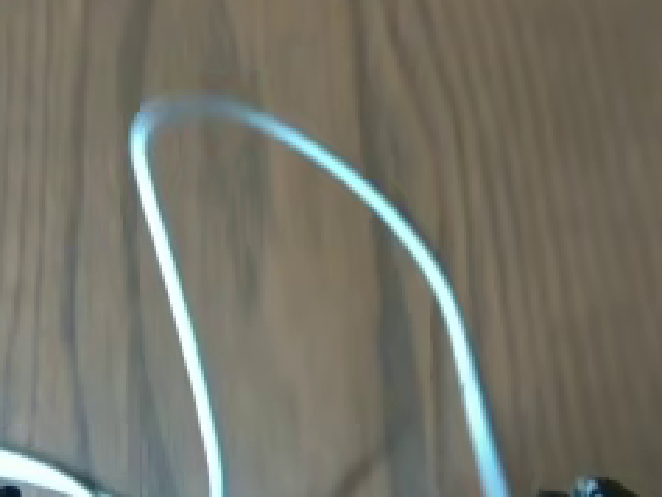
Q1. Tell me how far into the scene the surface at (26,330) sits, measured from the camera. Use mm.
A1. Seen from the camera, the surface at (26,330) lies at a depth of 241 mm.

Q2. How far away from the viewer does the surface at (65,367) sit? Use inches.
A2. The camera is separated from the surface at (65,367) by 9.3 in.

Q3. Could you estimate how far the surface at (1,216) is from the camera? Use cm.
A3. From where the picture was taken, the surface at (1,216) is about 25.5 cm away.

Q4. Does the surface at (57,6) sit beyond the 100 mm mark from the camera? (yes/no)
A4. Yes

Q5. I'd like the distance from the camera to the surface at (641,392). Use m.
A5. In camera coordinates, the surface at (641,392) has a depth of 0.228 m.

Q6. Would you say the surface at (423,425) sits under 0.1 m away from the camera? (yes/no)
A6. No

